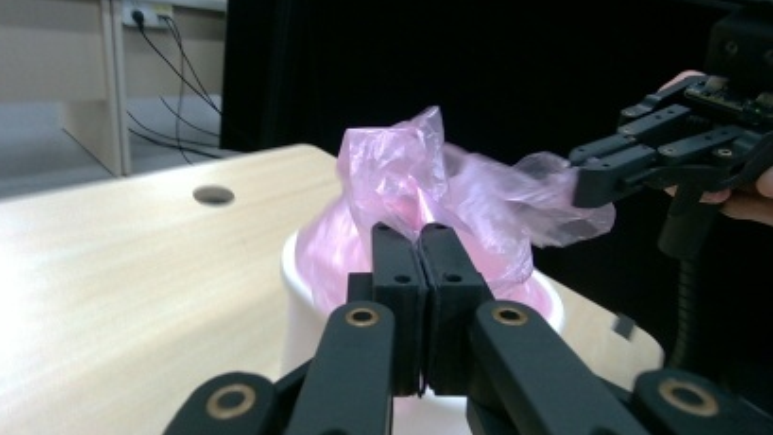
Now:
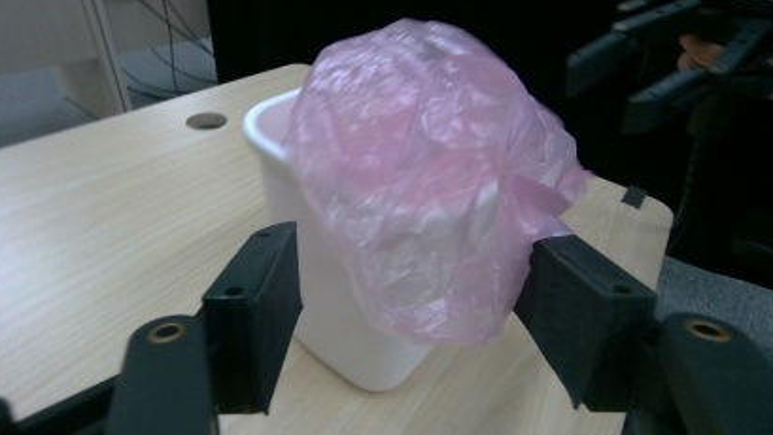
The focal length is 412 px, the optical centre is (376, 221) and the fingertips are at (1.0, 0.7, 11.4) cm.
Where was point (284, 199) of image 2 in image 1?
[304, 332]
